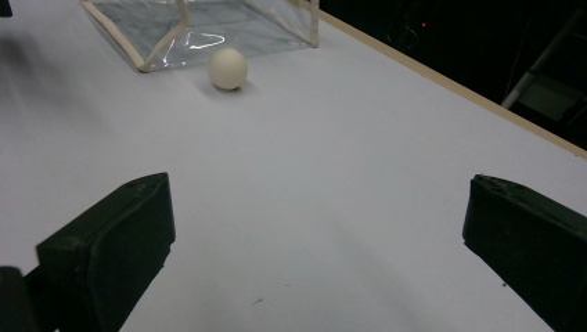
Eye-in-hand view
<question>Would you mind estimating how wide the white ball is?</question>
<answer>1.5 inches wide.</answer>
